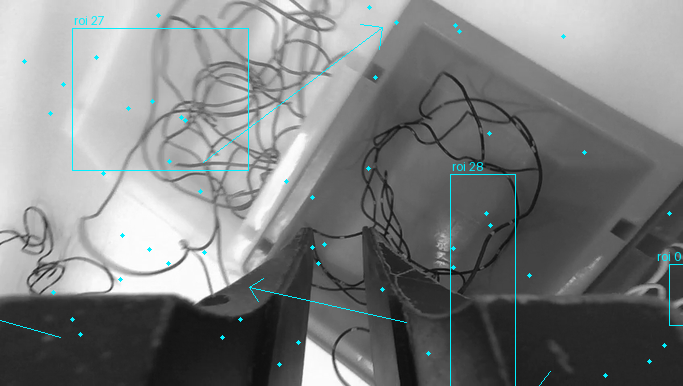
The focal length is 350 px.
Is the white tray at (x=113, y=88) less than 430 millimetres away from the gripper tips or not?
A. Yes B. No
A
